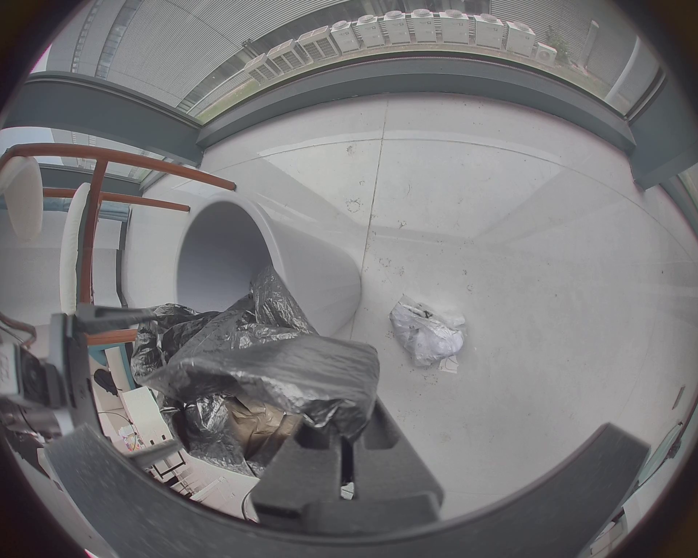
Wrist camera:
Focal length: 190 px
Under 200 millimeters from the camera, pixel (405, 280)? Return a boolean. false
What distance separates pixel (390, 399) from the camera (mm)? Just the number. 346
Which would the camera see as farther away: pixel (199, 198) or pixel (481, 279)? pixel (199, 198)
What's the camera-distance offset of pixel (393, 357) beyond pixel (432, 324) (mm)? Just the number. 85
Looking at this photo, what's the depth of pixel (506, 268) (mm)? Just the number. 264
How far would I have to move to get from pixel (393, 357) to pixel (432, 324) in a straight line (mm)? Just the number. 125
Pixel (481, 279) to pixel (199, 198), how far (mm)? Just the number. 936
